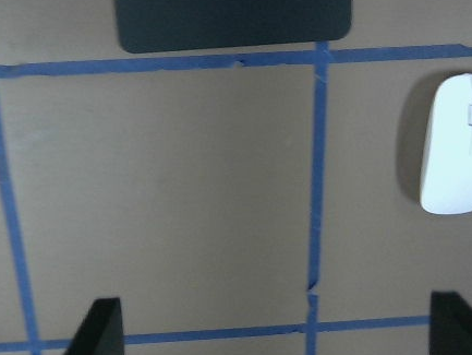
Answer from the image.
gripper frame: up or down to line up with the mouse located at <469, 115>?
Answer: It's up in the gripper's frame.
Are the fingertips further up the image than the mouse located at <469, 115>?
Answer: No.
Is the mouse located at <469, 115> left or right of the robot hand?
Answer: I'd say right.
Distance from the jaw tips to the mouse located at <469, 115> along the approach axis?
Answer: Around 21.2cm to go.
